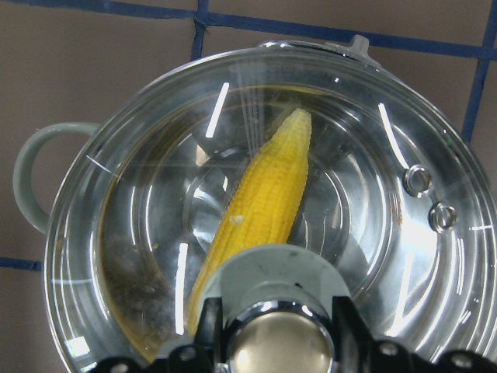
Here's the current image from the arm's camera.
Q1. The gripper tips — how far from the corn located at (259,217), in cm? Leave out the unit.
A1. 8.7

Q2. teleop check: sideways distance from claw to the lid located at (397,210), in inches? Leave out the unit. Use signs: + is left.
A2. -3.6

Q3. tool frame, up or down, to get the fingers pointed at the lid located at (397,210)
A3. up

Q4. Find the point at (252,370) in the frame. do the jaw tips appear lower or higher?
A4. higher

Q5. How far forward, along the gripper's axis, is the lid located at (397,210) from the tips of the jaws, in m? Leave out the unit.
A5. 0.096

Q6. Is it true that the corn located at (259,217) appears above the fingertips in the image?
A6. yes

